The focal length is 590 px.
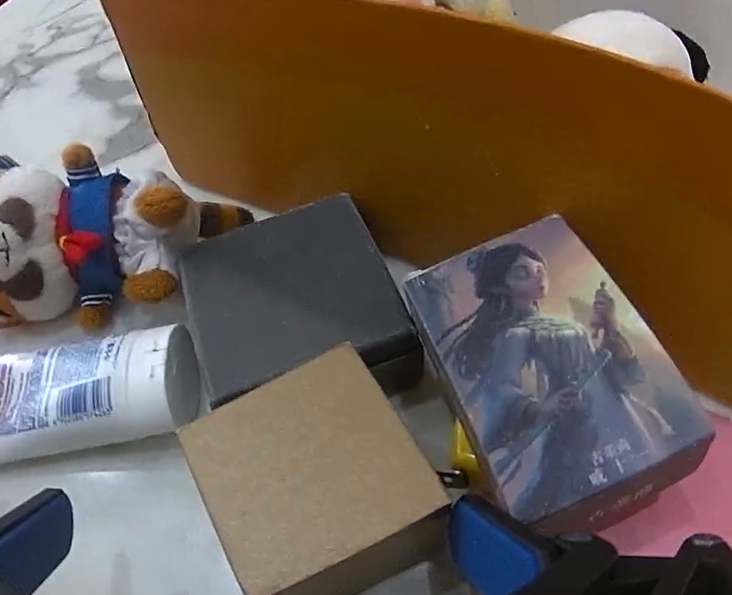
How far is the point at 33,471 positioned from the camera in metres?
0.181

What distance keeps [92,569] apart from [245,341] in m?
0.089

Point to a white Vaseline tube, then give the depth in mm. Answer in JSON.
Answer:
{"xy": [79, 392], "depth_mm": 181}

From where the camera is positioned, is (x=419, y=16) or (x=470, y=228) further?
(x=470, y=228)

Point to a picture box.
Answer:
[552, 367]

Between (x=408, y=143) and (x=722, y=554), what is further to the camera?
(x=408, y=143)

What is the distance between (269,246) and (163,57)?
0.289 feet

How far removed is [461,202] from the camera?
18.9cm

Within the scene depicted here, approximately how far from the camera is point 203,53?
194 mm

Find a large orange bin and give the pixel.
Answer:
[513, 135]

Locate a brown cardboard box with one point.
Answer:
[314, 474]

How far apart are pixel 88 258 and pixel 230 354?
0.067 metres

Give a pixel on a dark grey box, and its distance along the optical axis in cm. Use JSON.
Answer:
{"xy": [293, 295], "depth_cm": 18.4}

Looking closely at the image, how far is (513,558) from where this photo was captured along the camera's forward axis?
94mm

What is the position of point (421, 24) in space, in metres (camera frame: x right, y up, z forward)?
(0.017, 0.072, 0.144)

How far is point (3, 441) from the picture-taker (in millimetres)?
179

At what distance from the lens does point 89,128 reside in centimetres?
30.1

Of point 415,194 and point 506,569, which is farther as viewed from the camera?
point 415,194

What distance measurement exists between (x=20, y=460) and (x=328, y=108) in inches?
6.51

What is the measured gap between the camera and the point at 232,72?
19.5 cm

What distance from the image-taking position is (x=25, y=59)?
0.392m

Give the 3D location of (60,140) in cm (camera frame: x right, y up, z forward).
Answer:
(-17.3, 9.5, 30.0)
